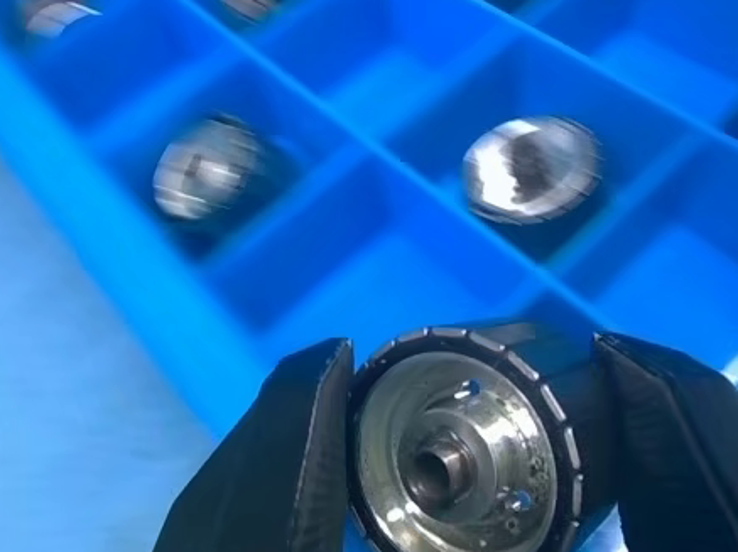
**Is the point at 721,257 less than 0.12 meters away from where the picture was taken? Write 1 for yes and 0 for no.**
0

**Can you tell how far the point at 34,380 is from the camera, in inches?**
The point at 34,380 sits about 7.4 inches away.

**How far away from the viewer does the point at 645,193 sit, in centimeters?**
Close to 14.1 centimeters.

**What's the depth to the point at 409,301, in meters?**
I'd estimate 0.160 meters.

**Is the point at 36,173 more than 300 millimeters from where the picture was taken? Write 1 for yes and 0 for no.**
0

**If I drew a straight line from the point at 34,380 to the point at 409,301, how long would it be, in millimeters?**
Around 111 millimeters.

